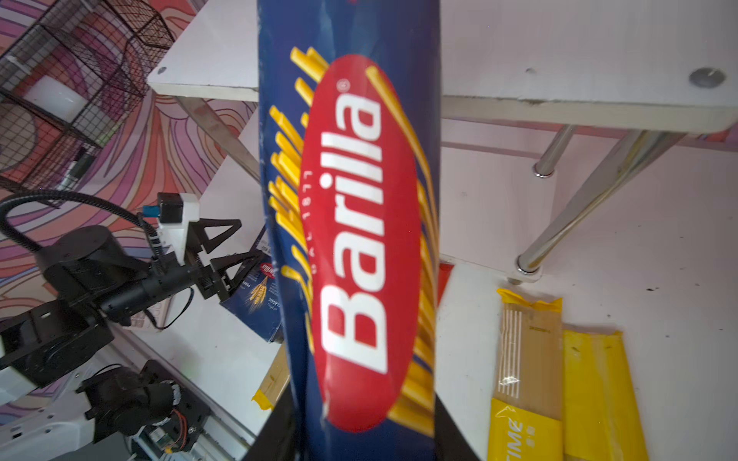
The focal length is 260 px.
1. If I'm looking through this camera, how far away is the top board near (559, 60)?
6.2 inches
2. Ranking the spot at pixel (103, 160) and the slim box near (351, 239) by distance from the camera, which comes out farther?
The spot at pixel (103, 160)
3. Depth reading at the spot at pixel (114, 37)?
20.3 inches
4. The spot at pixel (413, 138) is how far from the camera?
2.5 inches
